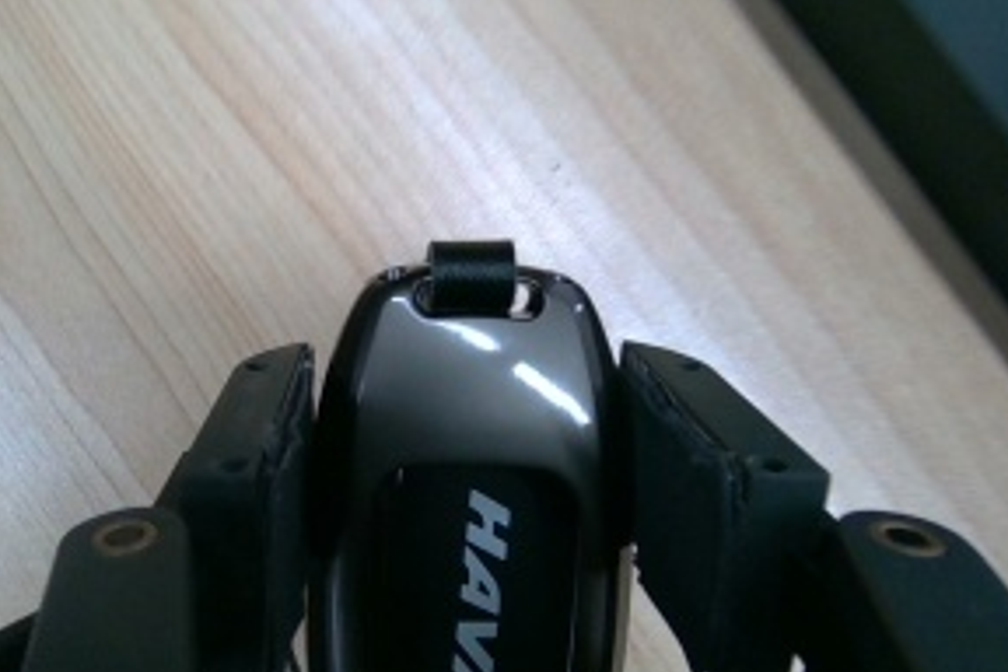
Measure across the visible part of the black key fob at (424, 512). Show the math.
Real size ≈ 3.3 cm
Edges: (313, 512), (621, 512)
Size in pixels = 621 − 313 = 308 px
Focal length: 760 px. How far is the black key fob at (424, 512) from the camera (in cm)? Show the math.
Depth = focal length × real size ÷ size in pixels = 760 × 3.3 ÷ 308 = 8.1 cm
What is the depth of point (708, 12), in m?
0.167
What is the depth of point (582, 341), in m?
0.081
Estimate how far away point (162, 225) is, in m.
0.169
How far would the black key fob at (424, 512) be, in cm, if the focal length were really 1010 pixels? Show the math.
Depth = focal length × real size ÷ size in pixels = 1010 × 3.3 ÷ 308 = 10.8 cm
